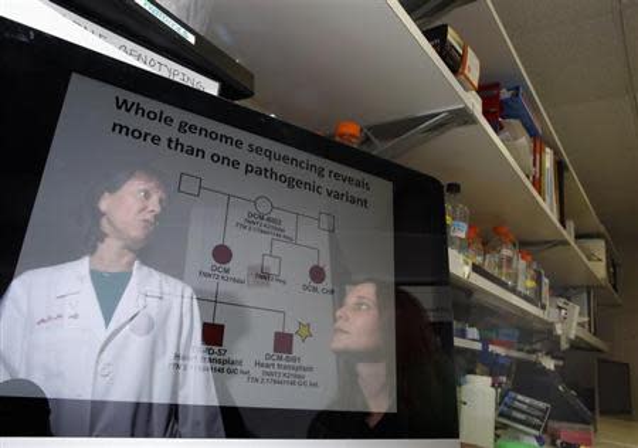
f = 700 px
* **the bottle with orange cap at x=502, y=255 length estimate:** 0.6 feet
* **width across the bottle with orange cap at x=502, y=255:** 0.3 feet
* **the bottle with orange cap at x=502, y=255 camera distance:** 7.1 feet
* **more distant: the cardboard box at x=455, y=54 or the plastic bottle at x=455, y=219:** the plastic bottle
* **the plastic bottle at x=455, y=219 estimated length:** 0.6 feet
